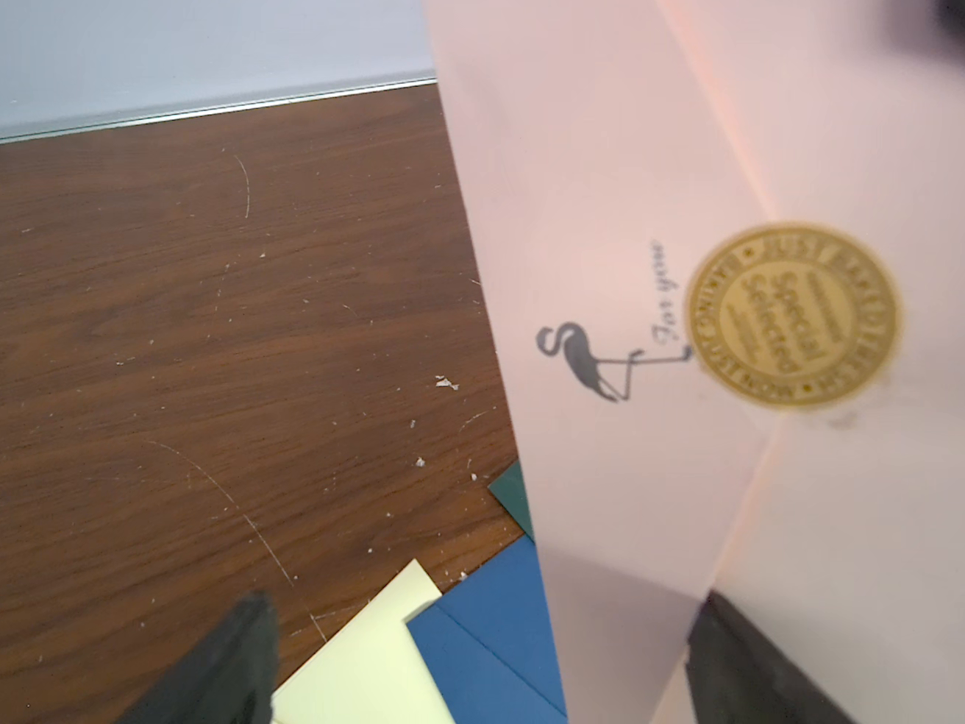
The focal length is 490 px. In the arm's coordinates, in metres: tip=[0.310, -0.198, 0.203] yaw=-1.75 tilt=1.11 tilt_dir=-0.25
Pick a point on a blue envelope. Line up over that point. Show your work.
Blue envelope: at (485, 641)
Spot straight below the gripper: (426, 673)
Error right in the image ≈ 0.028 m
Error up in the image ≈ 0.012 m
Image right, in the arm's axes = (cos(yaw), sin(yaw)) = (cos(-1.75), sin(-1.75)) = (-0.178, -0.984)
Image up, in the arm's axes = (-sin(yaw), cos(yaw)) = (0.984, -0.178)
Move = error right × image right + error up × image up = 0.028 × (-0.178, -0.984) + 0.012 × (0.984, -0.178) = (0.007, -0.030) m
Goal = tip + move = (0.310, -0.198) + (0.007, -0.030) = (0.317, -0.228) m
Distance to move = √(0.007² + (-0.030)²) = 0.031 m
Already lined up (within 0.02 m)? 0.031 ≥ 0.02, so no
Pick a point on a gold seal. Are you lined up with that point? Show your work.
Gold seal: at (793, 310)
Spot straight below the gripper: (426, 673)
Error right in the image ≈ 0.037 m
Error up in the image ≈ 0.026 m
Image right, in the arm's axes = (cos(yaw), sin(yaw)) = (cos(-1.75), sin(-1.75)) = (-0.178, -0.984)
Image up, in the arm's axes = (-sin(yaw), cos(yaw)) = (0.984, -0.178)
Move = error right × image right + error up × image up = 0.037 × (-0.178, -0.984) + 0.026 × (0.984, -0.178) = (0.019, -0.041) m
Goal = tip + move = (0.310, -0.198) + (0.019, -0.041) = (0.329, -0.239) m
Distance to move = √(0.019² + (-0.041)²) = 0.045 m
Lined up (within 0.02 m)? 0.045 ≥ 0.02, so no
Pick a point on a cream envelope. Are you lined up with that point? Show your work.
Cream envelope: at (700, 68)
Spot straight below the gripper: (426, 673)
Error right in the image ≈ 0.017 m
Error up in the image ≈ 0.044 m
Image right, in the arm's axes = (cos(yaw), sin(yaw)) = (cos(-1.75), sin(-1.75)) = (-0.178, -0.984)
Image up, in the arm's axes = (-sin(yaw), cos(yaw)) = (0.984, -0.178)
Move = error right × image right + error up × image up = 0.017 × (-0.178, -0.984) + 0.044 × (0.984, -0.178) = (0.040, -0.025) m
Goal = tip + move = (0.310, -0.198) + (0.040, -0.025) = (0.350, -0.223) m
Distance to move = √(0.040² + (-0.025)²) = 0.047 m
Lined up (within 0.02 m)? 0.047 ≥ 0.02, so no
